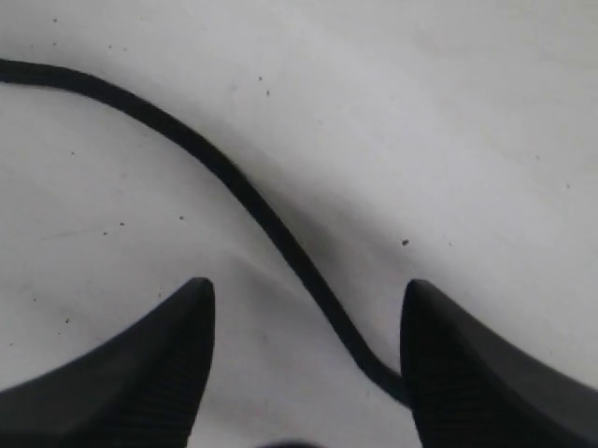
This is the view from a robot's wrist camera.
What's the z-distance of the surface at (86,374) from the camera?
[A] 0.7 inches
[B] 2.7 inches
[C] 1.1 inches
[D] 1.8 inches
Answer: B
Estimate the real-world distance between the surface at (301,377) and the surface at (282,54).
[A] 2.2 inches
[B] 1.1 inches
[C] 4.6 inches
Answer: C
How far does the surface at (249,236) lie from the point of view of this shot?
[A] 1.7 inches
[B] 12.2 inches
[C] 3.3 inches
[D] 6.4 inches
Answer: D
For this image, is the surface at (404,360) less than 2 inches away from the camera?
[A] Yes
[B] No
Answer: B
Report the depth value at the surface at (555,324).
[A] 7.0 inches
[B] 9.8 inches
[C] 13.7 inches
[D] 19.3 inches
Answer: A
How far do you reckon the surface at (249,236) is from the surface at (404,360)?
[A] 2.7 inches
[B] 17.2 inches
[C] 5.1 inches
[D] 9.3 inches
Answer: A
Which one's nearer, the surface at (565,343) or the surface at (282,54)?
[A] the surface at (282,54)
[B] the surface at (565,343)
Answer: A
